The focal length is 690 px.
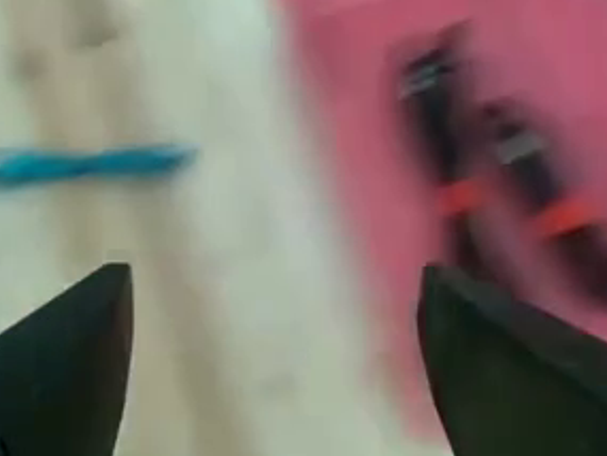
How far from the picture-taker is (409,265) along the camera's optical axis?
417 mm

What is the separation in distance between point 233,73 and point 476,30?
0.153m

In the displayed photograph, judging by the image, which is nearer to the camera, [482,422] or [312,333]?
[482,422]

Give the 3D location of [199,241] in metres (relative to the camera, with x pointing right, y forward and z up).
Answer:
(-0.066, 0.423, -0.008)

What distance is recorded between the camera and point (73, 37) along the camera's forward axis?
441 millimetres

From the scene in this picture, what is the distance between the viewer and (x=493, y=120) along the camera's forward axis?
0.418 meters

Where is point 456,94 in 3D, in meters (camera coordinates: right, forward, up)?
(0.090, 0.421, 0.080)

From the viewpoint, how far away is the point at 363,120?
43.0 cm

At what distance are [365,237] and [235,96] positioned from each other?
0.120 metres

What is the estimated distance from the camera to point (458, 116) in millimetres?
417

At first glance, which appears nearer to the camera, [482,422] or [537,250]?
[482,422]

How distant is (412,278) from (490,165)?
0.259 feet

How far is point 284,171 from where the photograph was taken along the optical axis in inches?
16.82

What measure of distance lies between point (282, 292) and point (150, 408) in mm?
105

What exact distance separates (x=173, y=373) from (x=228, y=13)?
0.232m

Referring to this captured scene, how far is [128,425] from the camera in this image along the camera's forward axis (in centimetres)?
40.9

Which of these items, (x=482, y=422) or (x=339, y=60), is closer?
(x=482, y=422)

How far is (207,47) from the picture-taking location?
43.8 cm

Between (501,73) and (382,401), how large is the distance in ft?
0.684

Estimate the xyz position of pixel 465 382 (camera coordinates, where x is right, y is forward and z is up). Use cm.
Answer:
(2.0, 9.4, -2.0)

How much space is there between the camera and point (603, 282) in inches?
15.72
